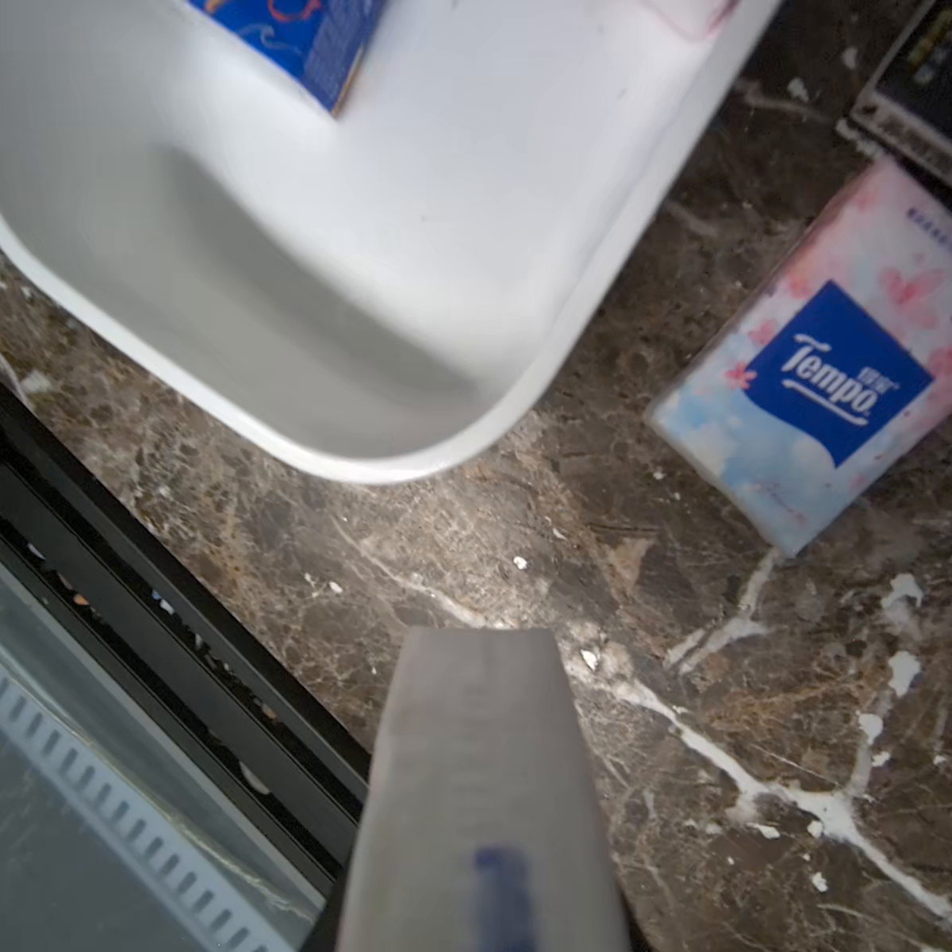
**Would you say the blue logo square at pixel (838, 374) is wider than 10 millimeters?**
yes

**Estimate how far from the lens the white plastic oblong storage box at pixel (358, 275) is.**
16.9 centimeters

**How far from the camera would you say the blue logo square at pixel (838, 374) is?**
12.6 centimeters

